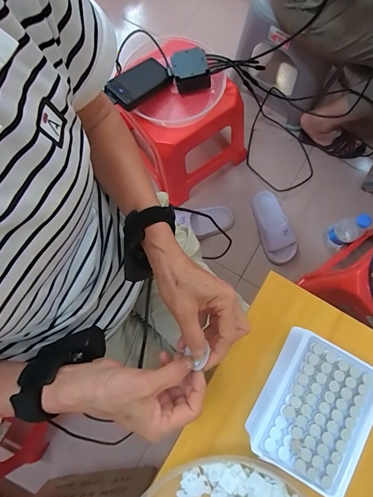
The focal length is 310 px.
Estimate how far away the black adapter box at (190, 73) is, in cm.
69.4
